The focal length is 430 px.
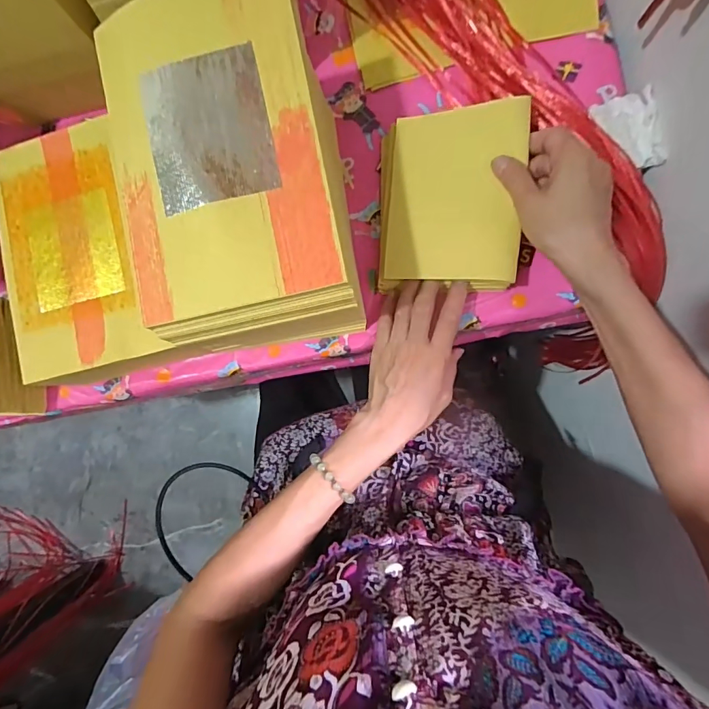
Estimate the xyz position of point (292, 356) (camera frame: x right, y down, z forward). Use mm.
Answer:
(-67, 3, 450)

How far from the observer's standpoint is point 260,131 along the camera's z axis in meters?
0.31

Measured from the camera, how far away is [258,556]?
34.6 cm

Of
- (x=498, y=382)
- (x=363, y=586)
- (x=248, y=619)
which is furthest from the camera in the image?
(x=498, y=382)

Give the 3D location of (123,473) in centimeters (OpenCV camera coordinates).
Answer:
(-69.7, 36.0, 123.1)

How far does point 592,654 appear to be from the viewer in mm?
222

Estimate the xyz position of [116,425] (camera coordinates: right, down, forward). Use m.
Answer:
(-0.706, 0.211, 1.209)

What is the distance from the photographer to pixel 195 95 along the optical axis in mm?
308

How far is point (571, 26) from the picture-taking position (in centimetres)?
43.7

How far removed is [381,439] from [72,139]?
0.41 m

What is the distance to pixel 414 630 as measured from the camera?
25.8cm

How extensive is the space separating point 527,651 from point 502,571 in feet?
0.27

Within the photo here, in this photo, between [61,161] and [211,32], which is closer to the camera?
[211,32]

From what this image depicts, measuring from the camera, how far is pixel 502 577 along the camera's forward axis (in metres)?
0.29

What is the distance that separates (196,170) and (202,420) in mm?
1037

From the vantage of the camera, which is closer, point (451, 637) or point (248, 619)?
point (451, 637)

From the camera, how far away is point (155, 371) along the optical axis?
0.46 m

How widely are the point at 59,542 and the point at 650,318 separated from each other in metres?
1.53

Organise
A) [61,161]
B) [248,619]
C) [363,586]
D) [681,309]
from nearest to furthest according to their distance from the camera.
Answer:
[363,586] → [248,619] → [61,161] → [681,309]

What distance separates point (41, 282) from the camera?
39.0cm

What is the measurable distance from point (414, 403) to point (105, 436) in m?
1.14

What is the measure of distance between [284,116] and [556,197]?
21.3 cm

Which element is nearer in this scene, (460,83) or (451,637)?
(451,637)
